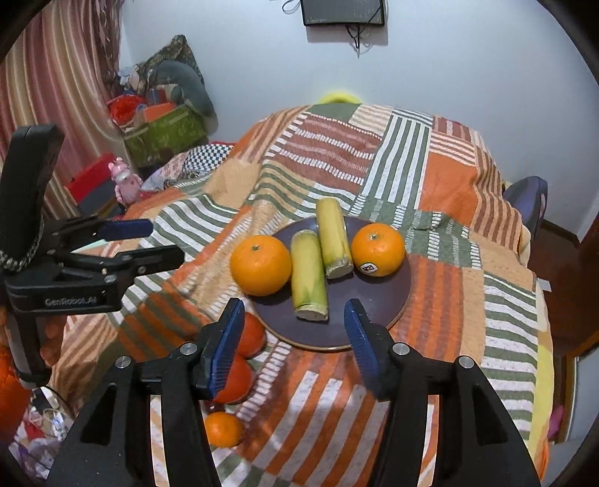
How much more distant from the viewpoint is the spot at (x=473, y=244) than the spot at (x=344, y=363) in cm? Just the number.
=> 7.3
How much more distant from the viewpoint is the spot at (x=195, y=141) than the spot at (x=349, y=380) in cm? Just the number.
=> 120.8
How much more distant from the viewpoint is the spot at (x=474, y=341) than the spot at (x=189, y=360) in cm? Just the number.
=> 10.9
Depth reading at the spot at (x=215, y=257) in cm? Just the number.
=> 30.3
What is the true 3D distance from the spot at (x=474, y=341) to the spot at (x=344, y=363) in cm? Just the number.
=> 15.0
